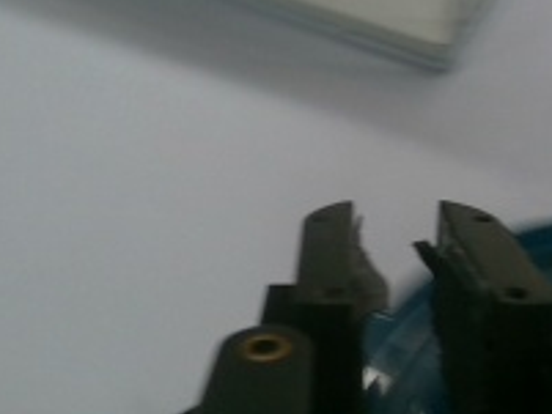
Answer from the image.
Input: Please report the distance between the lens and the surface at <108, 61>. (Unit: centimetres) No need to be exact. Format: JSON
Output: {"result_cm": 32}
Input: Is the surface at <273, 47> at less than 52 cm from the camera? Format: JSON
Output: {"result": true}
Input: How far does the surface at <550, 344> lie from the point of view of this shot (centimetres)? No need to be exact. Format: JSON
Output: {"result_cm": 7}
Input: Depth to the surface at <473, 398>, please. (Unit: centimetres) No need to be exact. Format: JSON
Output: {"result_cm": 8}
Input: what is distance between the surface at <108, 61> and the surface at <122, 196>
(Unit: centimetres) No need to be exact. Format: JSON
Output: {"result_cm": 9}
